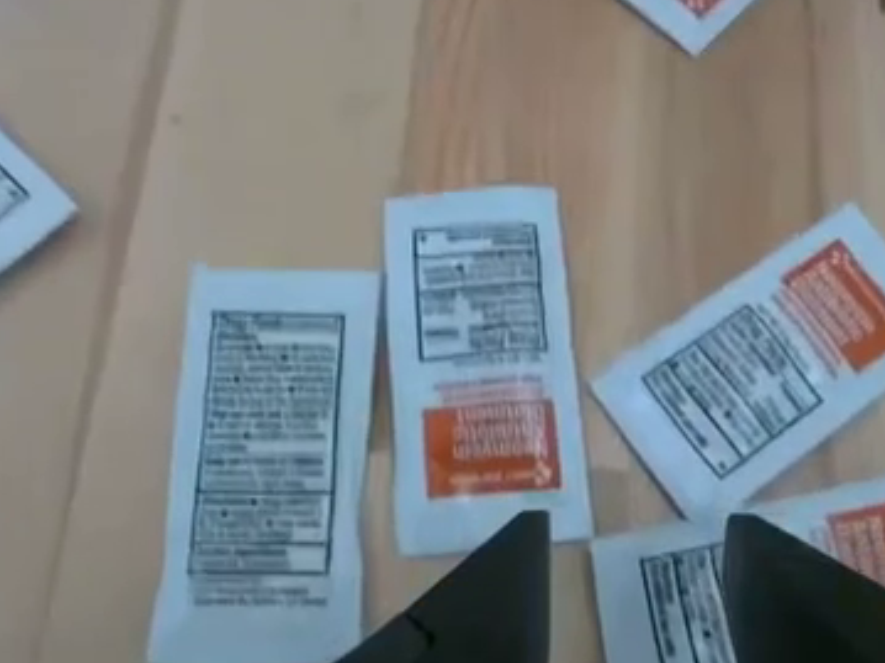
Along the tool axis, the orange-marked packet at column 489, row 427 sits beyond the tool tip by 1.0 in.
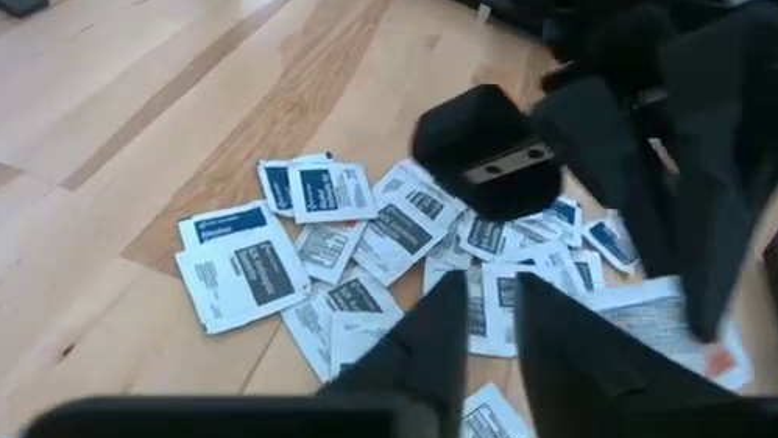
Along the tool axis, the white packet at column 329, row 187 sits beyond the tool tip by 8.1 in.
